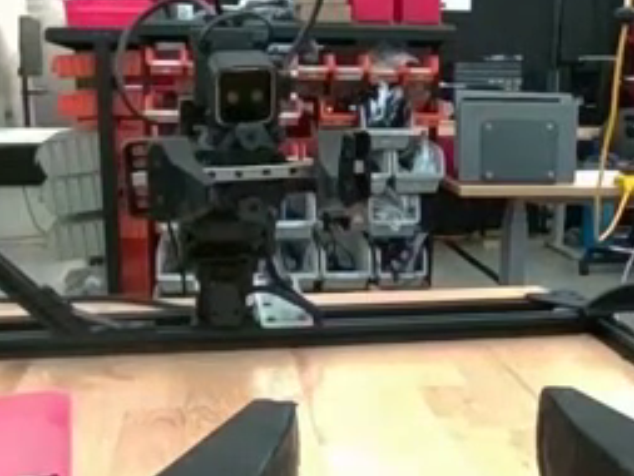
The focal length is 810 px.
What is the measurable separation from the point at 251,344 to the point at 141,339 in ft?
0.329

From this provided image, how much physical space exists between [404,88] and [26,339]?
1703mm

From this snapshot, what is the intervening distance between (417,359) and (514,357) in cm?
9.0

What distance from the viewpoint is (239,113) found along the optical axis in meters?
0.603

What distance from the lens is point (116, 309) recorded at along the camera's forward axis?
31.16 inches

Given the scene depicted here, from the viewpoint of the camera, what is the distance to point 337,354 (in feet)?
2.397

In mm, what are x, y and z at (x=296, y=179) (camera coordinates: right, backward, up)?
(-14, -590, 42)

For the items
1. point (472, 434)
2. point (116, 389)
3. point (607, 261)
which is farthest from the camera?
point (607, 261)

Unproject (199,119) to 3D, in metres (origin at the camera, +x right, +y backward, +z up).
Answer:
(-0.088, -0.617, 0.089)

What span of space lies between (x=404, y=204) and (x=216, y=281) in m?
1.661

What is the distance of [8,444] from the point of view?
534 mm

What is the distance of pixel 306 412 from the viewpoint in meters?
0.609

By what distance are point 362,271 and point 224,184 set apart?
1.839m

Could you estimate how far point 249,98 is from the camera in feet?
1.966

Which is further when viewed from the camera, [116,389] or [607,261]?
[607,261]

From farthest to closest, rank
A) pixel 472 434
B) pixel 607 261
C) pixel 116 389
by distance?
1. pixel 607 261
2. pixel 116 389
3. pixel 472 434

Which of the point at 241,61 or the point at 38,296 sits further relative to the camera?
the point at 38,296

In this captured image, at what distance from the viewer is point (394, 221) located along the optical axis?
7.750 feet

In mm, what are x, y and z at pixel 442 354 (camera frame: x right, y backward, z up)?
(114, -730, -107)

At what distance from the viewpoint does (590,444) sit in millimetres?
86

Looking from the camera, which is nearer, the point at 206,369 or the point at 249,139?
the point at 249,139

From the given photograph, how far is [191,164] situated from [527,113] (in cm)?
185.1

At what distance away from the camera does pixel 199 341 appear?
0.742 metres
